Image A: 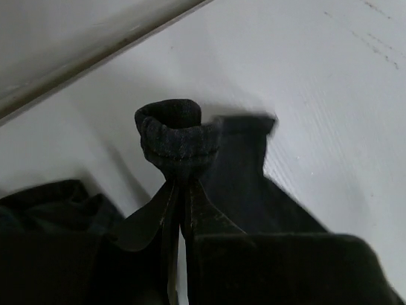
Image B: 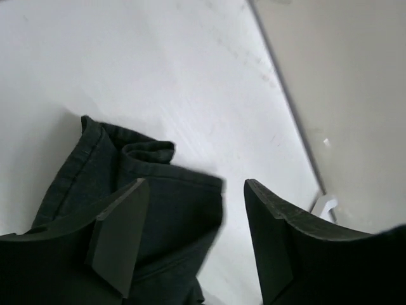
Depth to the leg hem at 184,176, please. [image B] 28.3 centimeters
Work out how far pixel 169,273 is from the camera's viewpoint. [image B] 27.2 centimeters
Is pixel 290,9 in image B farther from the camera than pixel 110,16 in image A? Yep
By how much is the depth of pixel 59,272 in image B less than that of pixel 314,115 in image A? 23.7 centimeters
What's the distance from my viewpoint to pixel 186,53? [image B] 29.4 centimeters
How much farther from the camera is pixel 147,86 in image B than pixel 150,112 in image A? 12.3 centimeters
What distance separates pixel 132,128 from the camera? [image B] 25.9 centimeters
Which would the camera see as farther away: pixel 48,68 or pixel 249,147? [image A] Pixel 249,147
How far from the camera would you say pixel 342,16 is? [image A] 28.4 centimeters
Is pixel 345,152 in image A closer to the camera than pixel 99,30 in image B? Nope
